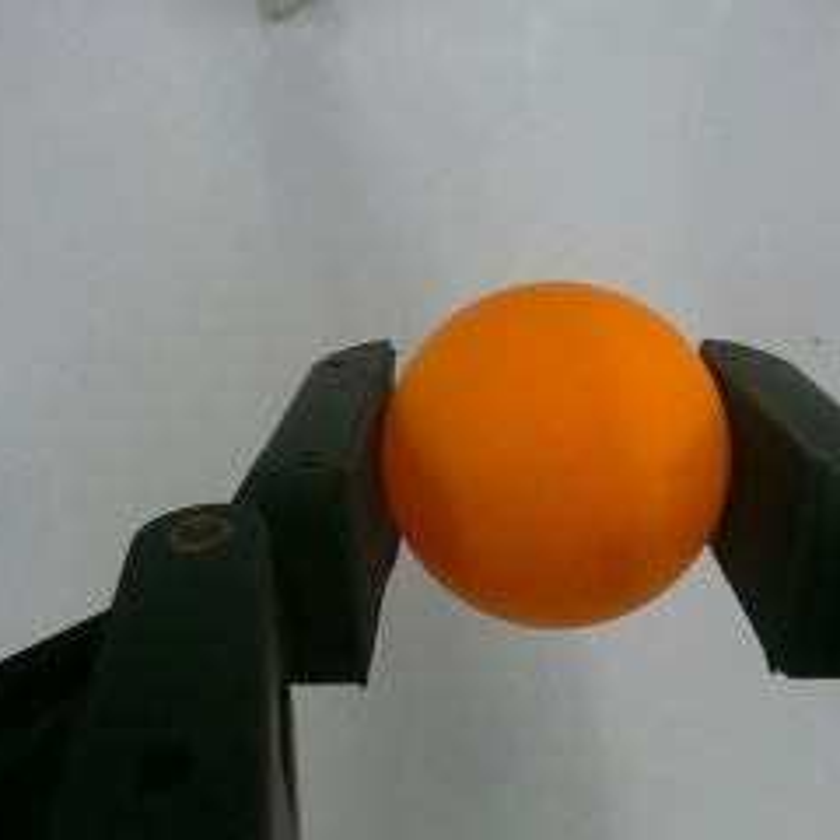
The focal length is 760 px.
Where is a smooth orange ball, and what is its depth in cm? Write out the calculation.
Pixel: (558, 439)
Endpoints: (435, 334), (678, 576)
Apparent span = √((678 - 435)² + (576 - 334)²) = 343 px
Actual span ≈ 4.2 cm
Depth = focal length × actual span / apparent span = 760 × 4.2 / 343 = 9.3 cm
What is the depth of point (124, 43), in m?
0.244
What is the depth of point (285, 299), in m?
0.235
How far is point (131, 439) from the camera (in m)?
0.235
